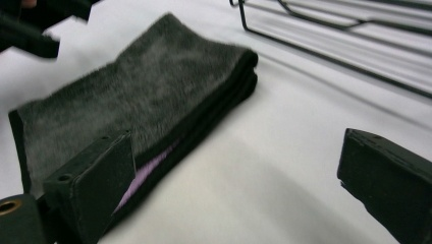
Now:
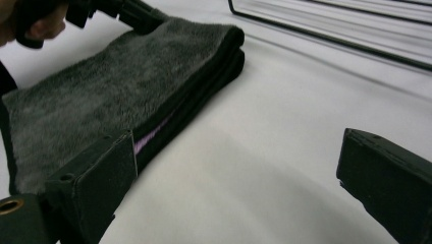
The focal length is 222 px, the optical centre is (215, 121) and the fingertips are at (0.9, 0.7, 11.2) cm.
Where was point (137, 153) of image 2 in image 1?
[148, 171]
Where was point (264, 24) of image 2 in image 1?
[277, 44]
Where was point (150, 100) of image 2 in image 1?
[162, 120]
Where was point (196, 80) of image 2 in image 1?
[208, 102]
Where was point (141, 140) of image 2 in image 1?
[152, 160]
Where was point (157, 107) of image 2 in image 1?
[170, 128]
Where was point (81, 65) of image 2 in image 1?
[93, 77]
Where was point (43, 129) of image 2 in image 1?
[55, 142]
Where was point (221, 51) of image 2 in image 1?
[235, 75]
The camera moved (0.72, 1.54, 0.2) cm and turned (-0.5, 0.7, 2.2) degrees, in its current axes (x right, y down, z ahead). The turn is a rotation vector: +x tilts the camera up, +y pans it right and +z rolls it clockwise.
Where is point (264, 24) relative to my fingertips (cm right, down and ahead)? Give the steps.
Match in image 1: (277, 44)
Lens distortion: small
Corrected for the turn = (277, 44) rotated by (0.5, -0.7, -2.2) degrees = (271, 40)
Shift in y = 40 - 24 = 16 px
Pixels from centre = 40 - 121 = -81 px
Depth = (focal length * move down - pixels from centre * move ahead) / shift = (222 * 1.54 - (-81) * 0.2) / 16 = (341.88 - (-16.2)) / 16 = 358.08 / 16 = 22.4 cm
Right of the camera = (x - centre x) * depth / focal length = (264 - 215) * 22.4 / 222 = 4.9 cm
Down from the camera = (y - centre y) * depth / focal length = (24 - 121) * 22.4 / 222 = -9.8 cm
From the fingertips = (right, down, depth) - fingertips = (4.9, -9.8, 22.4) - (0.9, 0.7, 11.2) = (4.0, -10.5, 11.2) cm
Is that point where the fingertips would close? no
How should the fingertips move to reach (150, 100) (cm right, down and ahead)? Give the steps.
Match in image 1: (162, 120)
Lens distortion: small
Corrected for the turn = (162, 120) rotated by (0.5, -0.7, -2.2) degrees = (159, 120)
Shift in y = 120 - 100 = 20 px
Pixels from centre = 120 - 121 = -1 px
Depth = (focal length * move down - pixels from centre * move ahead) / shift = (222 * 1.54 - (-1) * 0.2) / 20 = (341.88 - (-0.2)) / 20 = 342.08 / 20 = 17.1 cm
Right of the camera = (x - centre x) * depth / focal length = (150 - 215) * 17.1 / 222 = -5.0 cm
Down from the camera = (y - centre y) * depth / focal length = (100 - 121) * 17.1 / 222 = -1.6 cm
From the fingertips = (right, down, depth) - fingertips = (-5.0, -1.6, 17.1) - (0.9, 0.7, 11.2) = (-5.9, -2.3, 5.9) cm
Is that point where the fingertips would close? no
